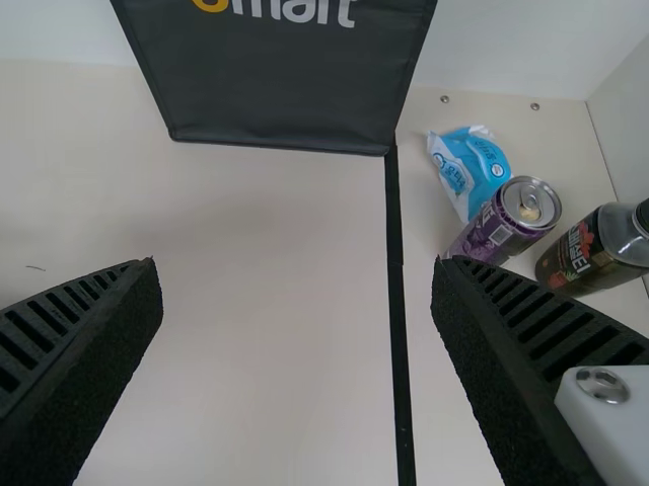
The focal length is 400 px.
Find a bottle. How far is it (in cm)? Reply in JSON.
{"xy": [602, 253], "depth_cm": 37.2}
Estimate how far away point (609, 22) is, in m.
0.497
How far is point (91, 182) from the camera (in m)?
0.484
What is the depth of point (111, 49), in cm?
54.4
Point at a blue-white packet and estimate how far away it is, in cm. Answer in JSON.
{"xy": [472, 164], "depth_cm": 47.2}
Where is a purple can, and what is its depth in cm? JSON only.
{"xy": [521, 213], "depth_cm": 33.9}
